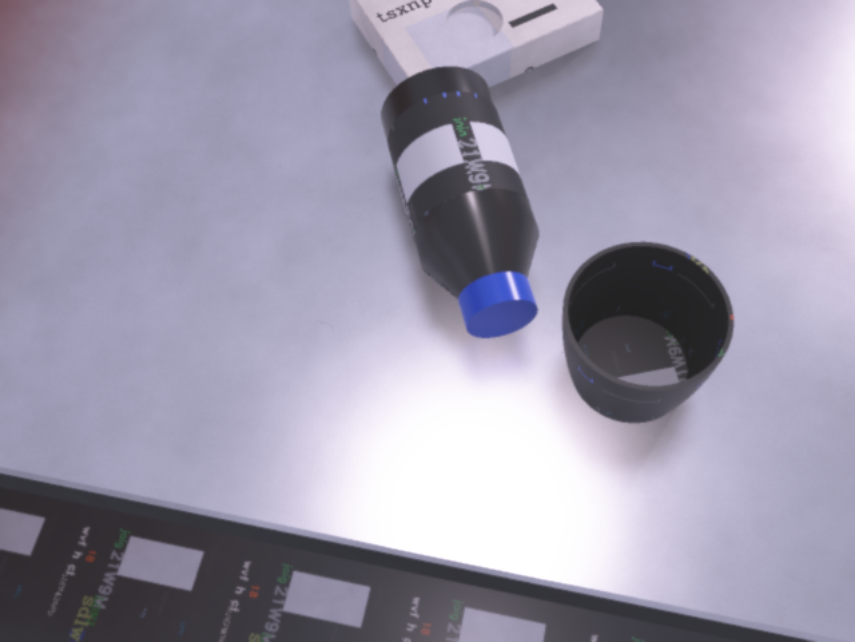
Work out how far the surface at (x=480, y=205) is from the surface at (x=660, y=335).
9.6 cm
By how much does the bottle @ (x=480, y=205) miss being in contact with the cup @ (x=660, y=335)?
1.1 cm
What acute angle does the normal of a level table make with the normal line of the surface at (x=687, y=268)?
86°
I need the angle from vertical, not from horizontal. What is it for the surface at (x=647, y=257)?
4°
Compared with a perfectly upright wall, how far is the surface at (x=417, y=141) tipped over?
54°
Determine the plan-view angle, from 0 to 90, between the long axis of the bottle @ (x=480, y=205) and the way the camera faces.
9°
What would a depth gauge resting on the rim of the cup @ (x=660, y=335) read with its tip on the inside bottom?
4.6 cm
